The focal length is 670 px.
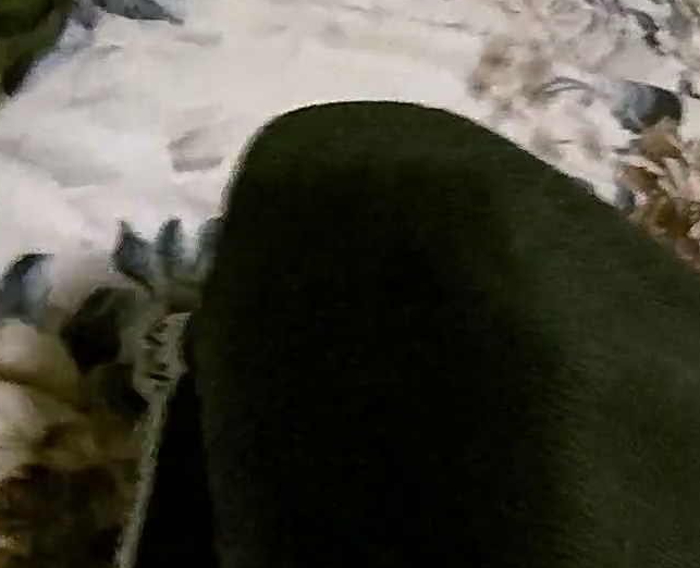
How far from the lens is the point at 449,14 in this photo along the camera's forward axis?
0.356 m

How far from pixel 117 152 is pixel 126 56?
50 mm

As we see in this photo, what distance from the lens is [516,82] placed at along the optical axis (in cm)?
35.9

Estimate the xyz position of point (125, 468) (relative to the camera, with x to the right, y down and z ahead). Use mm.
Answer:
(-74, 54, 200)

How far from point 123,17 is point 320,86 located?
96 mm

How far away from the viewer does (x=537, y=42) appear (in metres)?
0.385

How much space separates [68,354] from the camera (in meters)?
0.206

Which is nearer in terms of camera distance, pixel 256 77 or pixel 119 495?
pixel 119 495

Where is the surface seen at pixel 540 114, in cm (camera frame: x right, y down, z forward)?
(10.2, -10.0, 35.9)

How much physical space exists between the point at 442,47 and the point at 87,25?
18.1cm

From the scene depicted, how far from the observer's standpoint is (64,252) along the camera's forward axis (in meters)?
0.218

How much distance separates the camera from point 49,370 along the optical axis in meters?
0.201

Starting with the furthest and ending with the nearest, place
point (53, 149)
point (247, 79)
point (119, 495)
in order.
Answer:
point (247, 79) → point (53, 149) → point (119, 495)

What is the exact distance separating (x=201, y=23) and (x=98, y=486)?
19.7 cm

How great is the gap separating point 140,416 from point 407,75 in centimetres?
20.5

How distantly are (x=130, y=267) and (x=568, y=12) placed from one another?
345 millimetres

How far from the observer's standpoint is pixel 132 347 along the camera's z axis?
0.216 meters

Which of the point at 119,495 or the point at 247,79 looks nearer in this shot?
the point at 119,495

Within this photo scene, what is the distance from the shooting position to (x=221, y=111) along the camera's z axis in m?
0.265

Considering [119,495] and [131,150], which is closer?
[119,495]

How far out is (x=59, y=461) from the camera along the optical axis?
0.192 metres

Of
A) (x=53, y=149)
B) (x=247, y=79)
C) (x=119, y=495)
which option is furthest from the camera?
(x=247, y=79)

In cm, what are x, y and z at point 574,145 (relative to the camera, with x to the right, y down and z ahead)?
(12.3, -8.4, 36.2)
